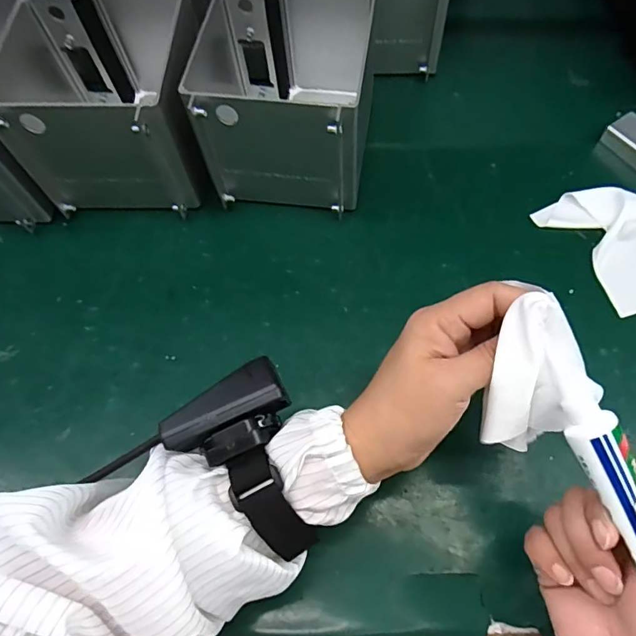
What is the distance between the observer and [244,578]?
0.227 metres

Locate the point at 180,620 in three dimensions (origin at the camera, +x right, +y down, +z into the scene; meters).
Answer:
(-0.065, 0.144, 0.214)

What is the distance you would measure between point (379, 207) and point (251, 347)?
0.170 metres

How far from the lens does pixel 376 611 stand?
0.280 m

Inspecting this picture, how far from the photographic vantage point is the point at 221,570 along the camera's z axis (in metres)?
0.220

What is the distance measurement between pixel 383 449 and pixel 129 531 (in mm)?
131

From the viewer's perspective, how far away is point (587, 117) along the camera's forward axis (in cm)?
45.1

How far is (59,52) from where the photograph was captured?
43.4 cm

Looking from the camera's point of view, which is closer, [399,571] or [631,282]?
[399,571]

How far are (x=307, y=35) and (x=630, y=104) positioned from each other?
1.056 feet

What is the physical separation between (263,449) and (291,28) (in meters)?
0.388

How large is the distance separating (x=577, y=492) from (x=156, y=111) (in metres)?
0.363

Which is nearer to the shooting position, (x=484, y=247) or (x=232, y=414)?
(x=232, y=414)

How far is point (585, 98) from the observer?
1.527 feet

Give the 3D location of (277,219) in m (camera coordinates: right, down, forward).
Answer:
(-0.036, -0.088, 0.432)

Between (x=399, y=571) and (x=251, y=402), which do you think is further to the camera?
(x=399, y=571)

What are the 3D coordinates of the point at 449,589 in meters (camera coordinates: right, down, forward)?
(0.084, 0.173, 0.277)

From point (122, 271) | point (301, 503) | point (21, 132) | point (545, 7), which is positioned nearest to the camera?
point (301, 503)

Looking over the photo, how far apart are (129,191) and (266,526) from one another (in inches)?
12.37

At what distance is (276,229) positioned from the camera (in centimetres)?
42.7

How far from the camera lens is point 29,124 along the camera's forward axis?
1.180 feet

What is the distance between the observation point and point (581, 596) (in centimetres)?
22.7

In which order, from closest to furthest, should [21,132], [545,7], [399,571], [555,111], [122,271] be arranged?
[399,571] < [21,132] < [122,271] < [555,111] < [545,7]
